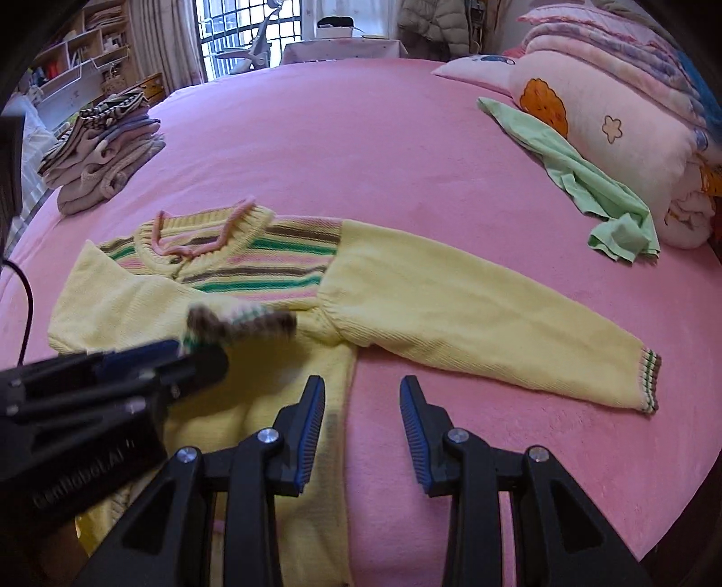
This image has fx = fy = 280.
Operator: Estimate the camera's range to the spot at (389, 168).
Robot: 309 mm
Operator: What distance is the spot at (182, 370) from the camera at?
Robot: 100 mm
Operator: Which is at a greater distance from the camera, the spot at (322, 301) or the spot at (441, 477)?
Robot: The spot at (322, 301)
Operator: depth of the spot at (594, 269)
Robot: 228 mm
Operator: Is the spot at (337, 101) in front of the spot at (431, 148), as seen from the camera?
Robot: No
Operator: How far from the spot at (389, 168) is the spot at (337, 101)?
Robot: 328 mm
